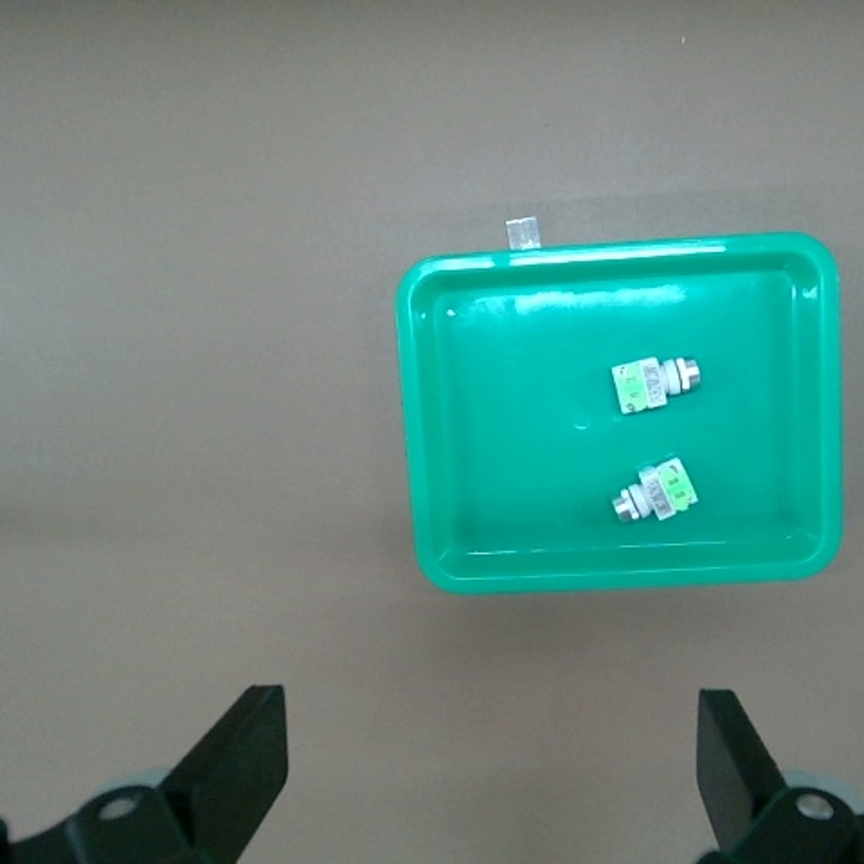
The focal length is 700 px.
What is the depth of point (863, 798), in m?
0.590
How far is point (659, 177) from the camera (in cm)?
53.8
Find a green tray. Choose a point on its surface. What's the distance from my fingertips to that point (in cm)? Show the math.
Where the fingertips would meet: at (494, 703), depth ≈ 16.4 cm
Green tray: at (522, 445), depth ≈ 56.6 cm
Ahead = object depth − fingertip depth = 56.6 − 16.4 = 40.2 cm
Right of the fingertips ≈ -0.2 cm
Down from the fingertips ≈ -5.8 cm
Straight-line distance = √(ahead² + right² + down²) = √(40.2² + (-0.2)² + (-5.8)²) = 40.6 cm
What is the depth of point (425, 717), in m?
0.598
